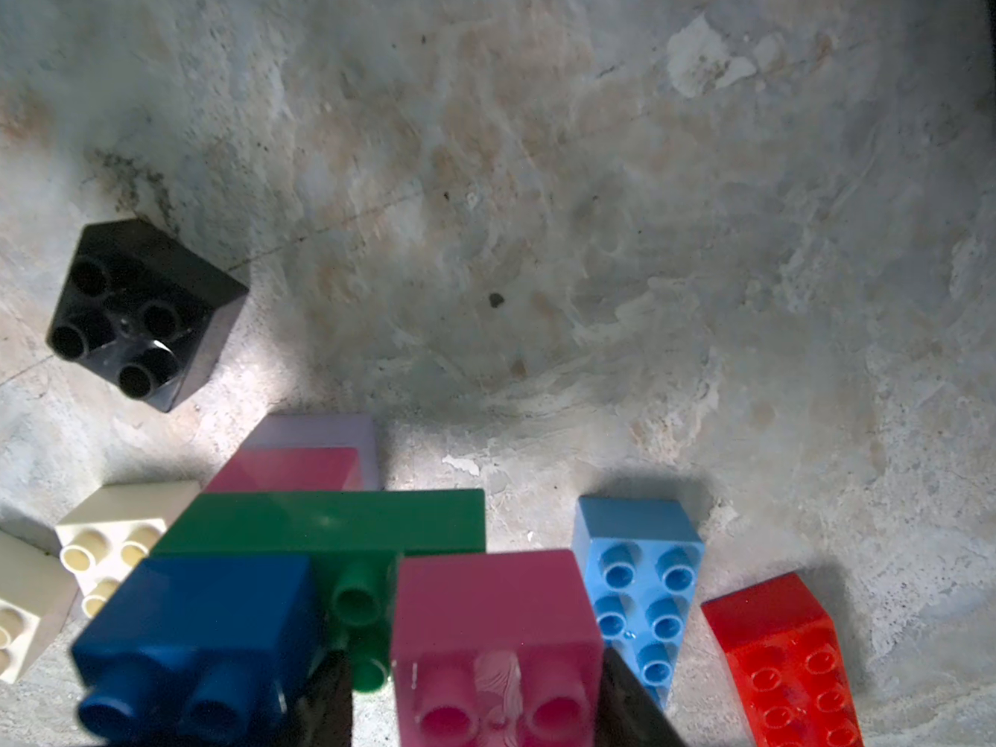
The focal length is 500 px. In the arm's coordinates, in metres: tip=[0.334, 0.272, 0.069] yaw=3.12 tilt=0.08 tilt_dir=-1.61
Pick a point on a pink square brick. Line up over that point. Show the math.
Pink square brick: at (495, 629)
Going straight down, the gripper lands at: (464, 675)
Error right in the picture ≈ 0.004 m
Error up in the picture ≈ 0.024 m
Picture right, in the arm's axes = (cos(yaw), sin(yaw)) = (cos(3.12), sin(3.12)) = (-1.000, 0.022)
Picture up, in the arm's axes = (-sin(yaw), cos(yaw)) = (-0.022, -1.000)
Move = error right * picture right + error up * picture up = 0.004 * (-1.000, 0.022) + 0.024 * (-0.022, -1.000) = (-0.005, -0.024) m
New position = tip + move = (0.334, 0.272) + (-0.005, -0.024) = (0.329, 0.248) m
Distance to move = sqrt((-0.005)^2 + (-0.024)^2) = 0.025 m
Lined up before moving (within 0.02 m)? 0.025 >= 0.02, so no
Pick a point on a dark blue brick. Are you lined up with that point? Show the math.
Dark blue brick: at (197, 622)
Going straight down, the gripper lands at: (464, 675)
Error right in the picture ≈ -0.041 m
Error up in the picture ≈ 0.022 m
Picture right, in the arm's axes = (cos(yaw), sin(yaw)) = (cos(3.12), sin(3.12)) = (-1.000, 0.022)
Picture up, in the arm's axes = (-sin(yaw), cos(yaw)) = (-0.022, -1.000)
Move = error right * picture right + error up * picture up = -0.041 * (-1.000, 0.022) + 0.022 * (-0.022, -1.000) = (0.041, -0.023) m
New position = tip + move = (0.334, 0.272) + (0.041, -0.023) = (0.375, 0.249) m
Distance to move = sqrt(0.041^2 + (-0.023)^2) = 0.047 m
Lined up (within 0.02 m)? 0.047 >= 0.02, so no
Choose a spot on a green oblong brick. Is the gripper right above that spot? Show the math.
Green oblong brick: at (329, 520)
Going straight down, the gripper lands at: (464, 675)
Error right in the picture ≈ -0.027 m
Error up in the picture ≈ 0.023 m
Picture right, in the arm's axes = (cos(yaw), sin(yaw)) = (cos(3.12), sin(3.12)) = (-1.000, 0.022)
Picture up, in the arm's axes = (-sin(yaw), cos(yaw)) = (-0.022, -1.000)
Move = error right * picture right + error up * picture up = -0.027 * (-1.000, 0.022) + 0.023 * (-0.022, -1.000) = (0.026, -0.024) m
New position = tip + move = (0.334, 0.272) + (0.026, -0.024) = (0.360, 0.248) m
Distance to move = sqrt(0.026^2 + (-0.024)^2) = 0.035 m
Lined up (within 0.02 m)? 0.035 >= 0.02, so no
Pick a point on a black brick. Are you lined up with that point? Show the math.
Black brick: at (147, 313)
Going straight down, the gripper lands at: (464, 675)
Error right in the picture ≈ -0.070 m
Error up in the picture ≈ 0.055 m
Picture right, in the arm's axes = (cos(yaw), sin(yaw)) = (cos(3.12), sin(3.12)) = (-1.000, 0.022)
Picture up, in the arm's axes = (-sin(yaw), cos(yaw)) = (-0.022, -1.000)
Move = error right * picture right + error up * picture up = -0.070 * (-1.000, 0.022) + 0.055 * (-0.022, -1.000) = (0.069, -0.057) m
New position = tip + move = (0.334, 0.272) + (0.069, -0.057) = (0.403, 0.215) m
Distance to move = sqrt(0.069^2 + (-0.057)^2) = 0.089 m
Lined up (within 0.02 m)? 0.089 >= 0.02, so no
